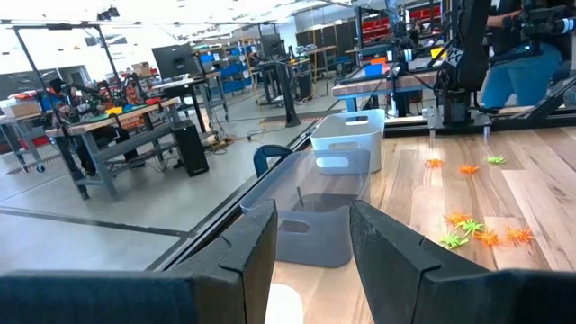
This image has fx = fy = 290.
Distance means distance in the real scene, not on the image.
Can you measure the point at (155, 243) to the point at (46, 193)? Around 2.79 meters
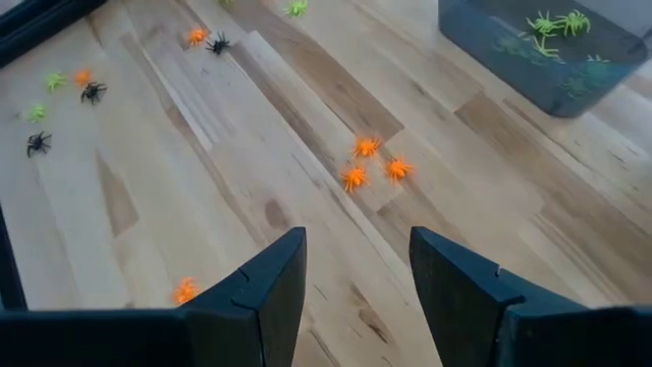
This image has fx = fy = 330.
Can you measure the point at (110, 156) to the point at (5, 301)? Around 0.17 meters
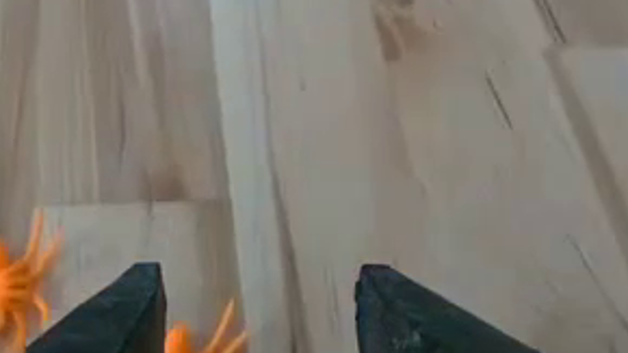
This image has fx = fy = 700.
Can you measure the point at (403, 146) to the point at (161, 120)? Around 0.06 meters
